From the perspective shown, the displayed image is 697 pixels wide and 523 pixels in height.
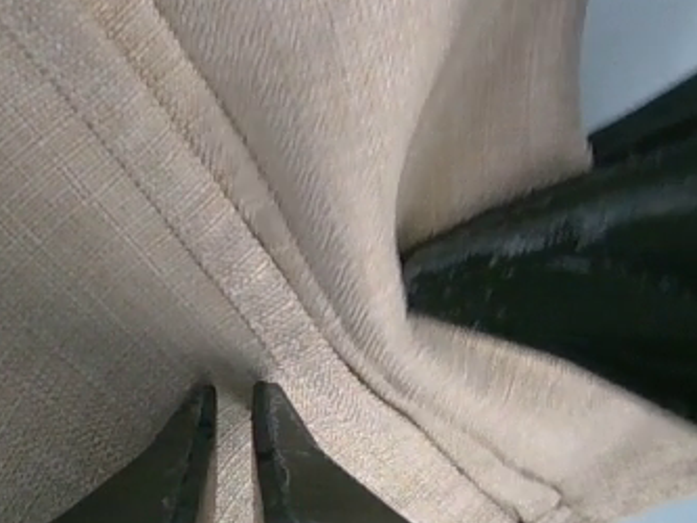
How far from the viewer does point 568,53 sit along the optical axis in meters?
0.146

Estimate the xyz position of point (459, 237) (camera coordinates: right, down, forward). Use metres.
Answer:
(0.018, -0.004, 0.138)

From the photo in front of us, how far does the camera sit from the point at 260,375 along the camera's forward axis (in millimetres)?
147

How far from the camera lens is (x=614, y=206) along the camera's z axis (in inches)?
4.74

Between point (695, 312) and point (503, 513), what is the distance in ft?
0.320

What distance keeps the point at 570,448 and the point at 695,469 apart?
4.4 centimetres

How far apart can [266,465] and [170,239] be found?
0.042 m

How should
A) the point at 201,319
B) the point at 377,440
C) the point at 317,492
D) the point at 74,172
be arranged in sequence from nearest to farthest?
the point at 317,492 → the point at 74,172 → the point at 201,319 → the point at 377,440

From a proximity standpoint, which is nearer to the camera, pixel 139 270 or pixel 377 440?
pixel 139 270

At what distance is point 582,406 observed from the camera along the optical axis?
0.196 meters

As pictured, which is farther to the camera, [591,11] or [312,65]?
[591,11]

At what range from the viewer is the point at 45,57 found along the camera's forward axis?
107 mm

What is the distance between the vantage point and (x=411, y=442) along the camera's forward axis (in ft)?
0.573

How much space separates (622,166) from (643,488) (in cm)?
12.8

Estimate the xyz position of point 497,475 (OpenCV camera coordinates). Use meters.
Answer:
(0.035, 0.051, 0.196)

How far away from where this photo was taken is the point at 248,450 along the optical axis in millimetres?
152

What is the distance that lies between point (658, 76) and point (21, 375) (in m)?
0.144

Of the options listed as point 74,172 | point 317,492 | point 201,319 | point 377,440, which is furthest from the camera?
point 377,440

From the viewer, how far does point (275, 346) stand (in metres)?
0.145

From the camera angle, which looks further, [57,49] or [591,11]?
[591,11]

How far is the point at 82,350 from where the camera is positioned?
0.125m

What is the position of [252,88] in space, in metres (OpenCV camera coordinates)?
(-0.015, -0.026, 0.123)

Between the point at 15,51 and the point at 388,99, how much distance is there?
5.6 cm
